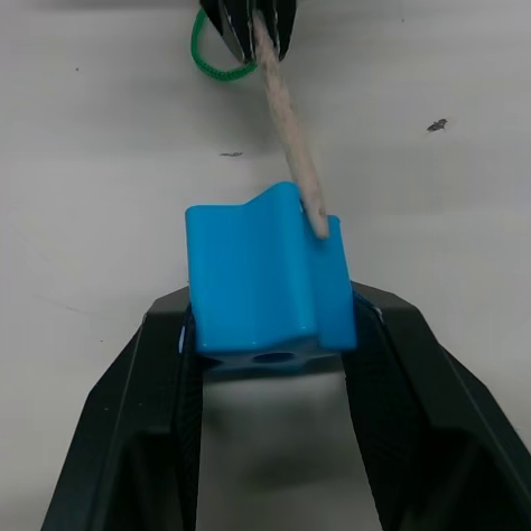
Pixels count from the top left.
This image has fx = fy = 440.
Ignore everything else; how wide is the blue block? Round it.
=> I'd put it at 1 inch.
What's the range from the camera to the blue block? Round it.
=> The blue block sits about 3 inches away.
